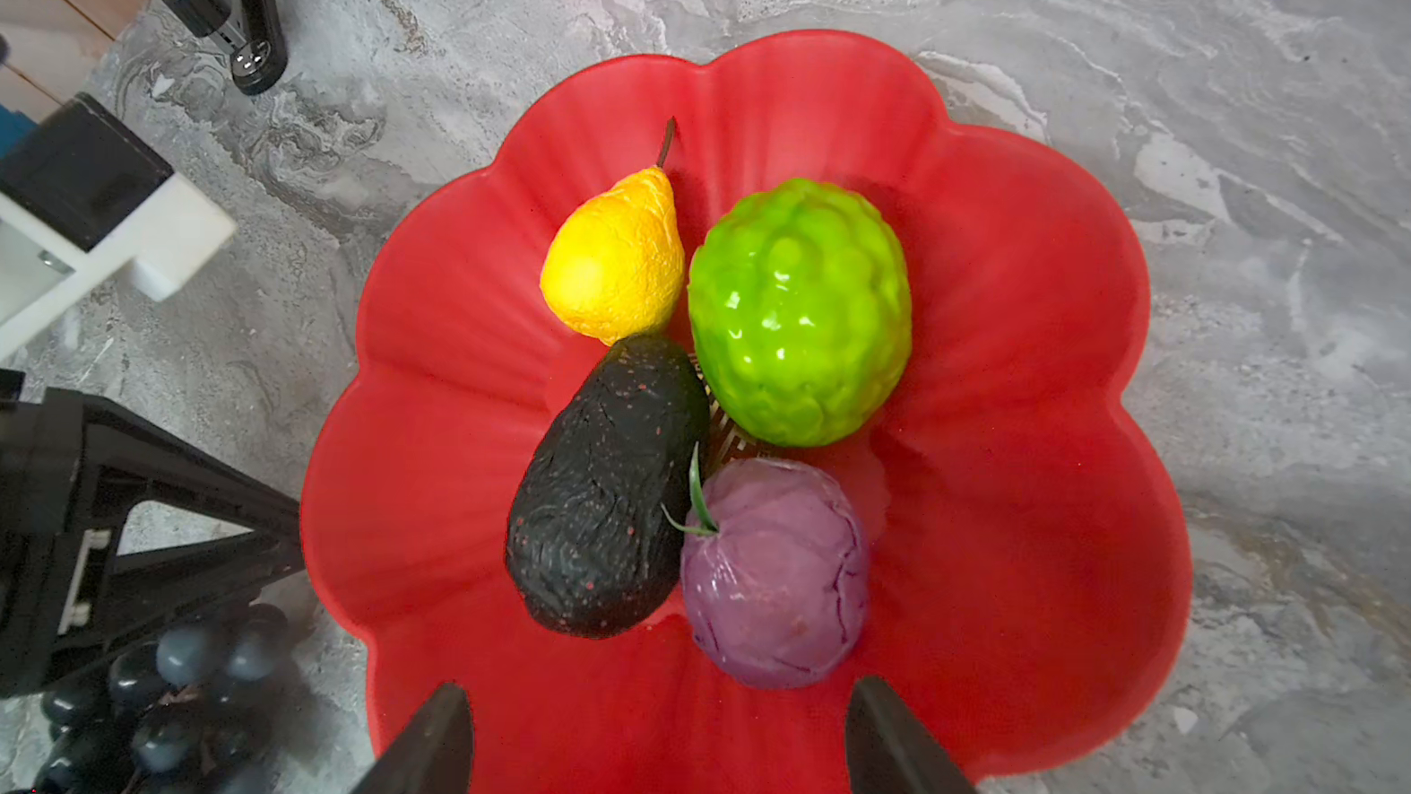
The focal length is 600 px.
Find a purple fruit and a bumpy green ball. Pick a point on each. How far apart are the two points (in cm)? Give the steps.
Purple fruit: at (773, 573), depth: about 14.9 cm
Bumpy green ball: at (796, 297), depth: about 15.4 cm
Gap in the image plane: about 6.5 cm
Depth gap = 15.4 - 14.9 = 0.5 cm
Total distance = sqrt(gap in the image plane^2 + depth gap^2) = sqrt(6.5^2 + 0.5^2) = 6.5 cm
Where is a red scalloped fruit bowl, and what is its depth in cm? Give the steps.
Location: (653, 772)
Edge pixels: (307, 553), (1136, 426)
Size in pixels = sqrt((1136 - 307)^2 + (553 - 426)^2) = 839 px
Physical size: about 23.4 cm
Depth = focal length * physical size / size in pixels = 600 * 23.4 / 839 = 16.7 cm
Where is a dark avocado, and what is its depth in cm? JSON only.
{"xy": [593, 540], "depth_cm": 16.4}
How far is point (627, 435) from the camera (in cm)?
17.5
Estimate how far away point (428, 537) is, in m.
0.213
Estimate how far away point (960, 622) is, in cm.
16.1
